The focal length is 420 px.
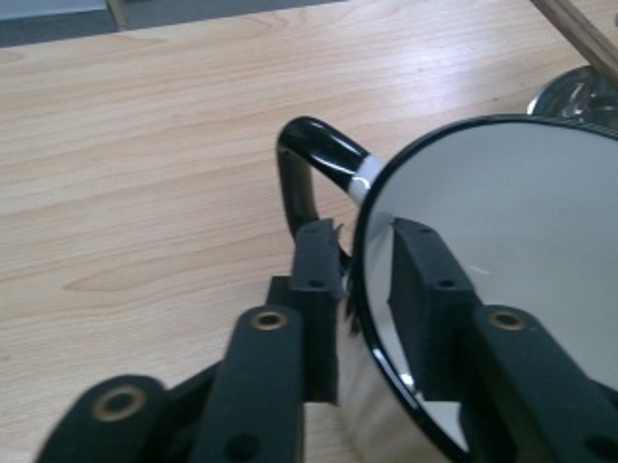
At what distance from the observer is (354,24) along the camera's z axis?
0.941ft

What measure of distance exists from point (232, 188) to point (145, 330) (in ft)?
0.26

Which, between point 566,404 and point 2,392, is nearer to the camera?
point 566,404

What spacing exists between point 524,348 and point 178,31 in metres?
0.29

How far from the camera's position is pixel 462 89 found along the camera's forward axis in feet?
0.83

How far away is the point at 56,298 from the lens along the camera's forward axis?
17.9 cm

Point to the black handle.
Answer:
[313, 153]

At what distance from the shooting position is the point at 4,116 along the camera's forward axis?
0.24 meters

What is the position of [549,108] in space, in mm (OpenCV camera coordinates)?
(103, -53, 176)

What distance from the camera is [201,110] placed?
23.9 cm

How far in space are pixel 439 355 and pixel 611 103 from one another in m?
0.18

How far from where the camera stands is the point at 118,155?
22.2 cm

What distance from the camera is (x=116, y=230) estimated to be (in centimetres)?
19.7

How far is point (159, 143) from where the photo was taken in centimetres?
22.6

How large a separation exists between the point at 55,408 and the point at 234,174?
0.12 metres

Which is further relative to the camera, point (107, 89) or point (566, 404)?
point (107, 89)

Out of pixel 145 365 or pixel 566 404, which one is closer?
pixel 566 404

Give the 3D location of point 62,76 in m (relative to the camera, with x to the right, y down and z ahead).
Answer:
(-0.148, -0.093, 0.254)
